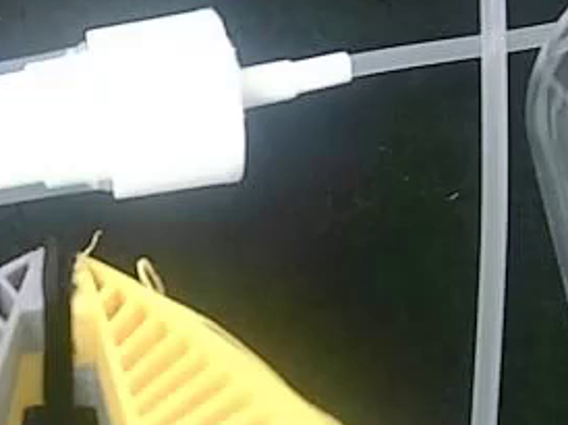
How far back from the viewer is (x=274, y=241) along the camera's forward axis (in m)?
0.13

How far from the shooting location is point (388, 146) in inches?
5.33

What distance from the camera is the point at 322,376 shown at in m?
0.14

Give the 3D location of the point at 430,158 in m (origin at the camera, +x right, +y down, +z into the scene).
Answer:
(0.020, -0.008, 0.136)

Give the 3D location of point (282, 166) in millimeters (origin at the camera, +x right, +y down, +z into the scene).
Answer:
(0, -6, 133)

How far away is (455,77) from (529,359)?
40 millimetres

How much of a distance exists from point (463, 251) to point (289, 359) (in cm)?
2.9

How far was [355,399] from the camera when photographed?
136mm

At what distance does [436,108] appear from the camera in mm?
137

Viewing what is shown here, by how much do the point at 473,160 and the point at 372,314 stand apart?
0.03 metres

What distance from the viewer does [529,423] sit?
13.9 centimetres

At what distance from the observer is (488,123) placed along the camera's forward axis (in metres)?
0.14

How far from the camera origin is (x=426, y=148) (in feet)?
0.45

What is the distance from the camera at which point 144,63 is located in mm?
112

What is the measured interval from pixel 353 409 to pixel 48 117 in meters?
0.06

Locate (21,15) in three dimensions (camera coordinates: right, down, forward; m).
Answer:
(-0.036, -0.027, 0.127)
